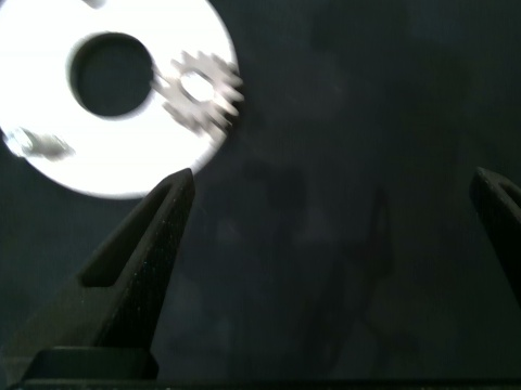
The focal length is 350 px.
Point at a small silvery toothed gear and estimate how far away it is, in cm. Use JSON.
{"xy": [200, 108], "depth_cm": 18.0}
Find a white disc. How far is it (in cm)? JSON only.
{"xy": [132, 147], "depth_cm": 20.5}
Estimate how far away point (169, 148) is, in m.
0.21
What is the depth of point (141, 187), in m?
0.21
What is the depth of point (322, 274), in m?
0.23
